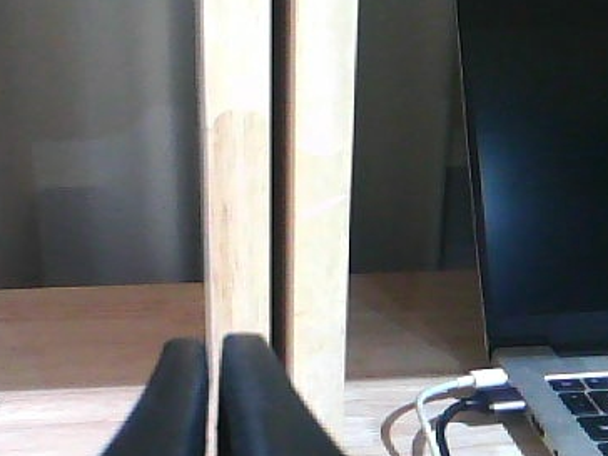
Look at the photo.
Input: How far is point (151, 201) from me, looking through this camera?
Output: Approx. 24.8 inches.
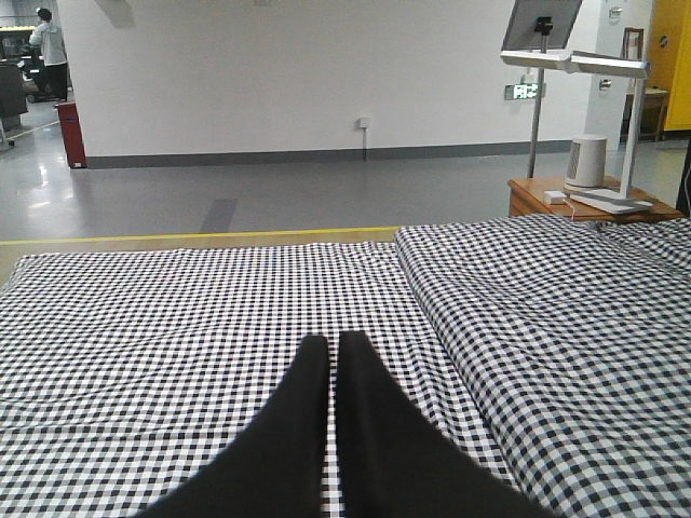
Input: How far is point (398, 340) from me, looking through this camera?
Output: Approx. 40.1 inches.
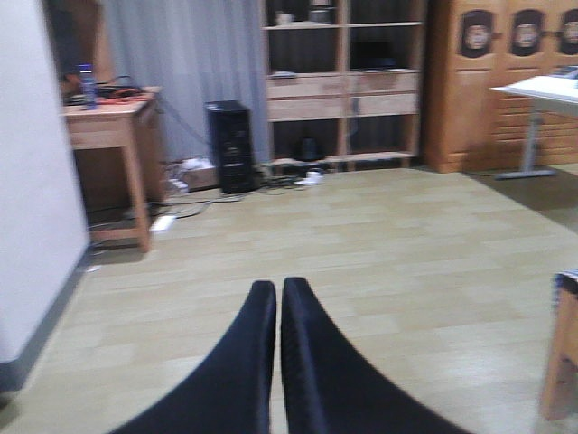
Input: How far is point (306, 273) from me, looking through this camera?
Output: Approx. 75.5 inches.
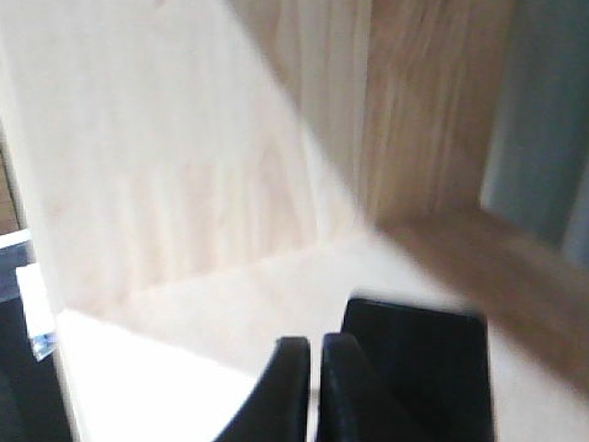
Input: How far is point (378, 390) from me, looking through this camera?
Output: Approx. 3.7 inches.
